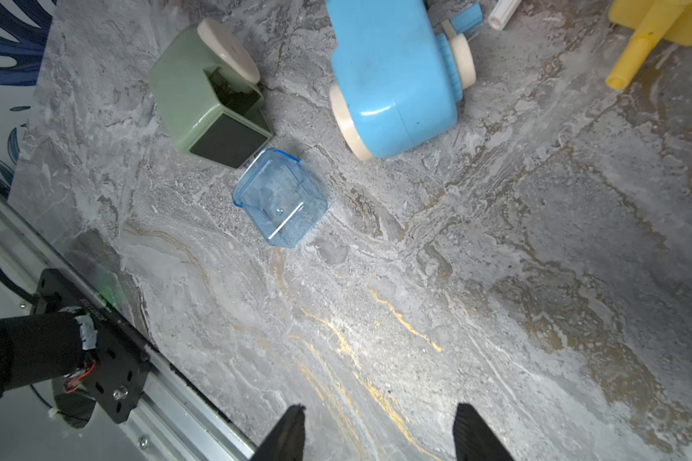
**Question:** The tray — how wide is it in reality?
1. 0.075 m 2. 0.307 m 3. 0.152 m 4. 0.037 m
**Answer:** 1. 0.075 m

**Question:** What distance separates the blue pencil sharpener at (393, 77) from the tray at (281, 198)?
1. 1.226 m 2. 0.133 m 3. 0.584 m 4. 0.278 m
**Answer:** 2. 0.133 m

